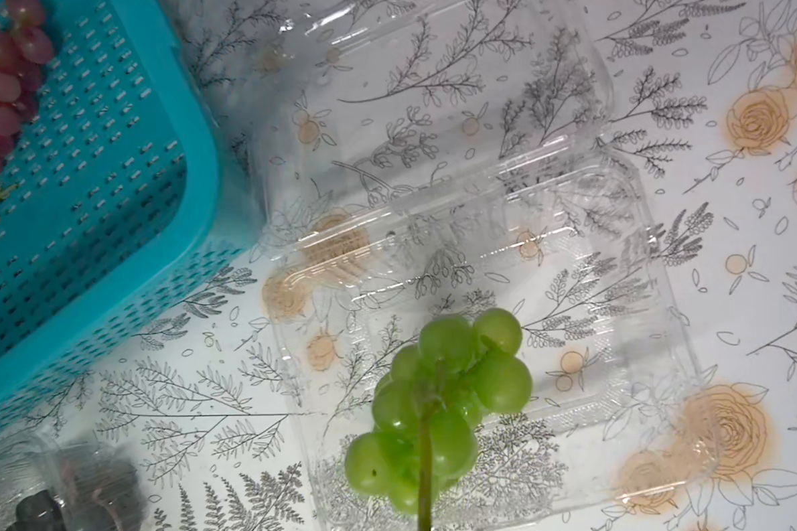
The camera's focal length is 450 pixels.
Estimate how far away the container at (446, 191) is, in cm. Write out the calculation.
Actual size ≈ 21.3 cm
Edges: (264, 283), (641, 193)
Apparent size = √((641 - 264)² + (283 - 193)²) = 388 px
Distance = focal length × actual size / apparent size = 450 × 21.3 / 388 = 24.7 cm
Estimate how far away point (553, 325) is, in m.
0.238
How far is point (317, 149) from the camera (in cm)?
26.2
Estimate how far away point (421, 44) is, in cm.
25.0
